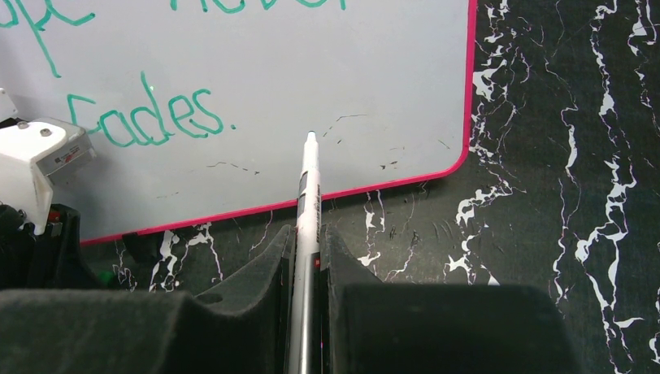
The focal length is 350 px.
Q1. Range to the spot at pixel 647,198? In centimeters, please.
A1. 32.7

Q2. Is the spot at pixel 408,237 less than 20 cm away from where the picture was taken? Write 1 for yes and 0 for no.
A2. 0

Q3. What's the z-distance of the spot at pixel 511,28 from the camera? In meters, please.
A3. 0.405

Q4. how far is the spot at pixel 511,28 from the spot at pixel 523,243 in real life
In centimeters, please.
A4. 25.0

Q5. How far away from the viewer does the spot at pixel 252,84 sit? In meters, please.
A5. 0.263

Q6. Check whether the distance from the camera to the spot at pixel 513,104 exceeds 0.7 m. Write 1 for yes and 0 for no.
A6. 0

